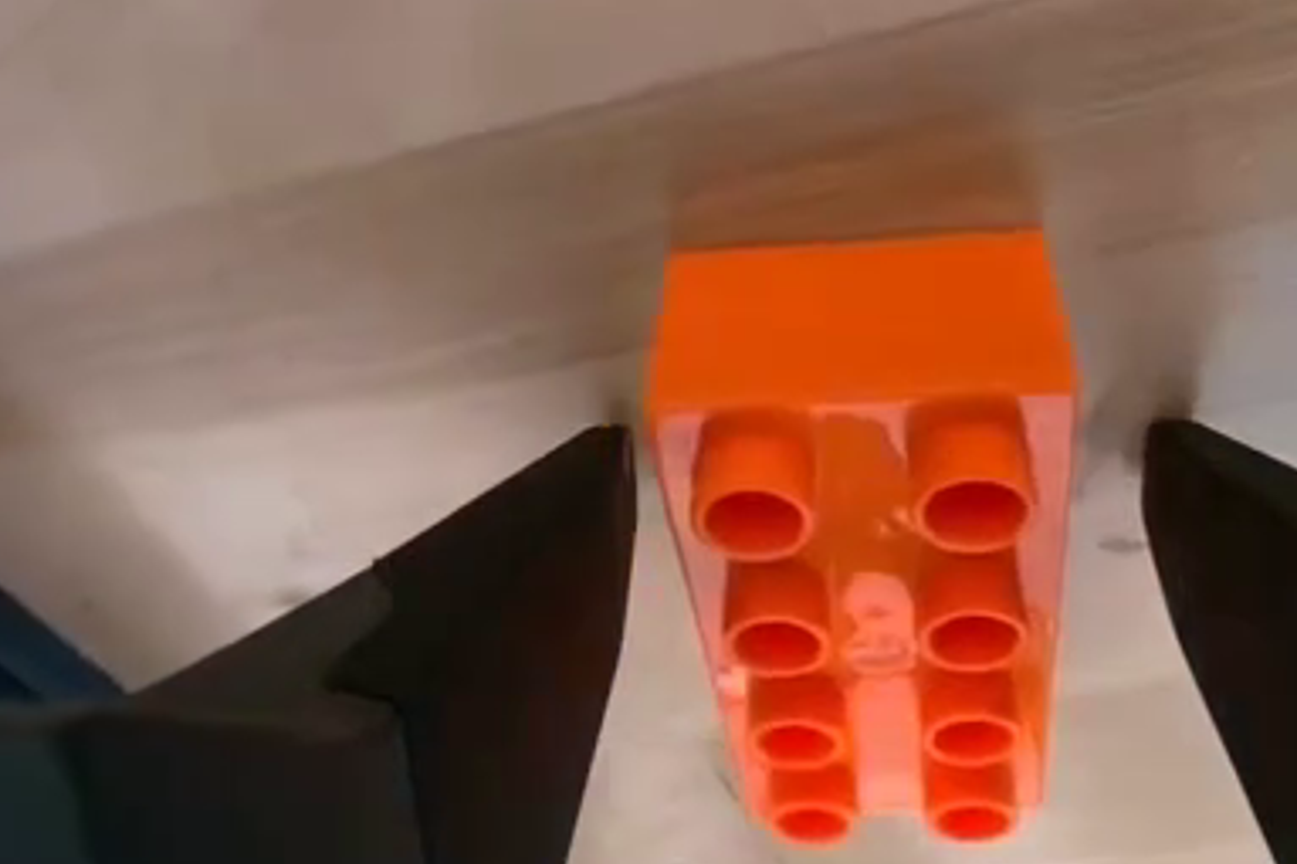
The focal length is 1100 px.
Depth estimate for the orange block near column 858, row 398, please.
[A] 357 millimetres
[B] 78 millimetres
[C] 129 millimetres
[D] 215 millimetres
B
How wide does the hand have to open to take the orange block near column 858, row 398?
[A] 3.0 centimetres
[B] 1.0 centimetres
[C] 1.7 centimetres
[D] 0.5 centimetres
A
